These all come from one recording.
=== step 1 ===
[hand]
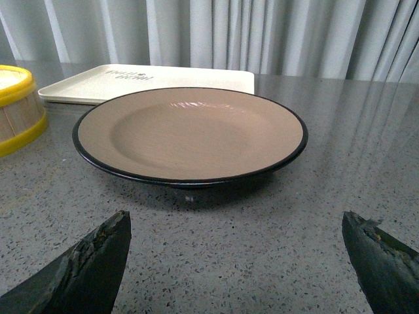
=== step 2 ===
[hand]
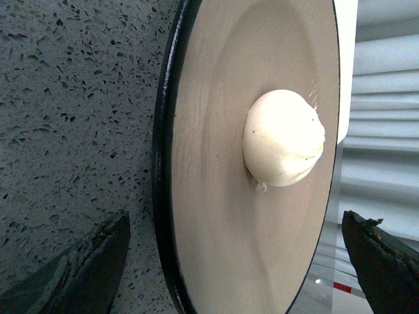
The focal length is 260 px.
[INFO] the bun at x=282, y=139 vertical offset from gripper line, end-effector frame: 12 mm up
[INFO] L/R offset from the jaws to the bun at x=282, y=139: 29 mm to the right
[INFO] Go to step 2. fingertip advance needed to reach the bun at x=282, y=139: 45 mm
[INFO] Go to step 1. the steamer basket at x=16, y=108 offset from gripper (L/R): 227 mm to the left
